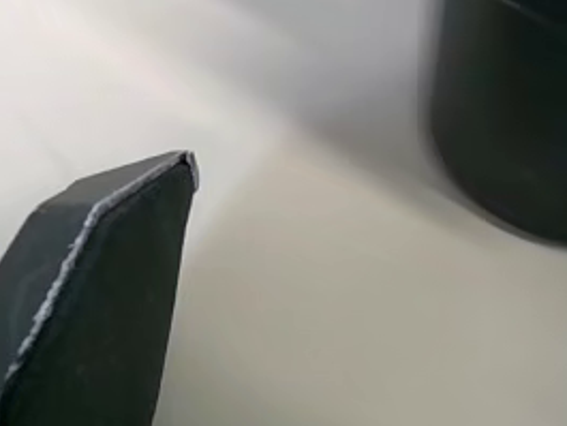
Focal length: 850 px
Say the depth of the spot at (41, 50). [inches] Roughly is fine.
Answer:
6
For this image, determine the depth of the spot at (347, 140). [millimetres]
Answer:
125
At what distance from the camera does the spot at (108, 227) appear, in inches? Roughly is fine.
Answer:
3
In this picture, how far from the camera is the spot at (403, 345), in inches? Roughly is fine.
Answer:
4
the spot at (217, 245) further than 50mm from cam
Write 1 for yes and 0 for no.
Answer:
1
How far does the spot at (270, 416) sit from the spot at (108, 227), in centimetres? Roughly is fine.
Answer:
3
